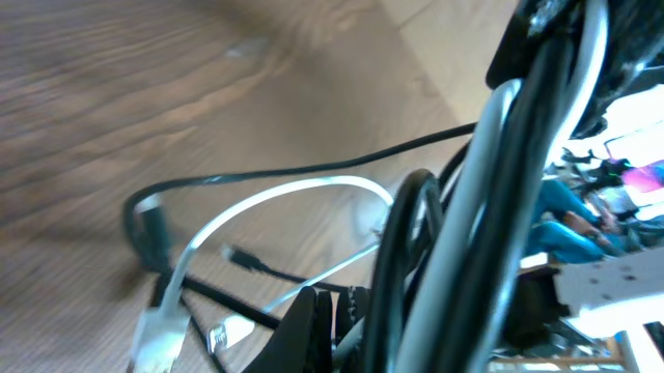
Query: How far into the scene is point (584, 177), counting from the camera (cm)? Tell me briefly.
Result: 207.4 centimeters from the camera.
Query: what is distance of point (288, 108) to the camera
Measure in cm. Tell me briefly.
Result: 41.7 centimeters from the camera.
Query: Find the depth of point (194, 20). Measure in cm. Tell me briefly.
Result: Maybe 35.8 centimeters.
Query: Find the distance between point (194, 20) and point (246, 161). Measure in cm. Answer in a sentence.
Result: That's roughly 16.6 centimeters.
